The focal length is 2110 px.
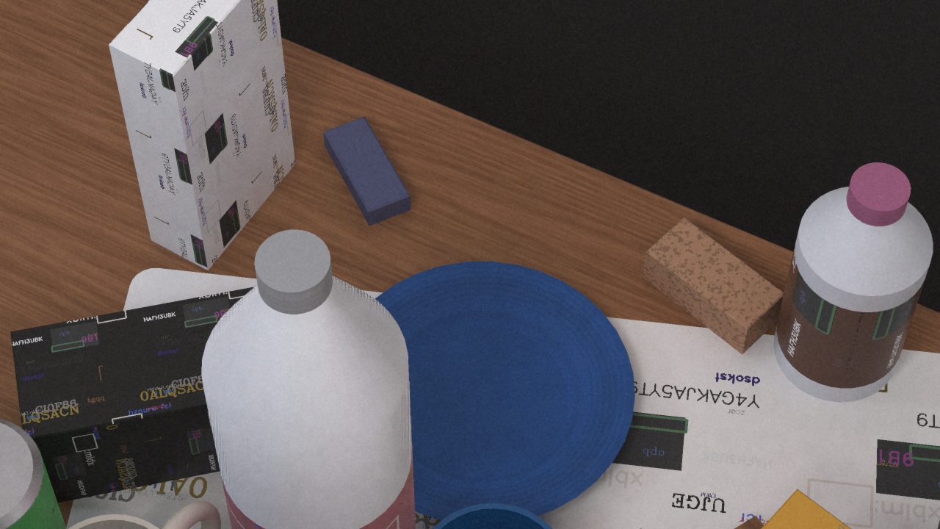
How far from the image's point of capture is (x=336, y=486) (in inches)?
35.46

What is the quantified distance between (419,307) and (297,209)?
105 mm

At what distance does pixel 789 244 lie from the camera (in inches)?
68.04

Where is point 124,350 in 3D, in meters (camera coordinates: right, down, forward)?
(-0.178, 0.045, 1.091)

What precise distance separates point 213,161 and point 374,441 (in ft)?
1.001

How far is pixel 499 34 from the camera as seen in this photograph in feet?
5.587

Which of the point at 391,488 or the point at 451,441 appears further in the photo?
the point at 451,441

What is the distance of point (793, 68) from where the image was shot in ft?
5.118

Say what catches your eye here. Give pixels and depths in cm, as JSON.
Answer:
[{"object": "box", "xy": [120, 395], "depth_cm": 107.6}]

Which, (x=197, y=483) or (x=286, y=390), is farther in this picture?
(x=197, y=483)

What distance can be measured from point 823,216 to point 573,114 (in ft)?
2.206

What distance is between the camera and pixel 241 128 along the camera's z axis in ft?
3.803

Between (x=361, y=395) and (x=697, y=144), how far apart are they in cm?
85.9

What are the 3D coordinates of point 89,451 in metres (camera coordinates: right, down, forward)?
(-0.196, 0.096, 1.085)

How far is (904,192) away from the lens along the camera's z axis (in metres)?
1.047

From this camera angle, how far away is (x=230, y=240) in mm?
1214

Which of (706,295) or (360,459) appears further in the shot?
(706,295)

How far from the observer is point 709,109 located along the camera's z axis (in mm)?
1646
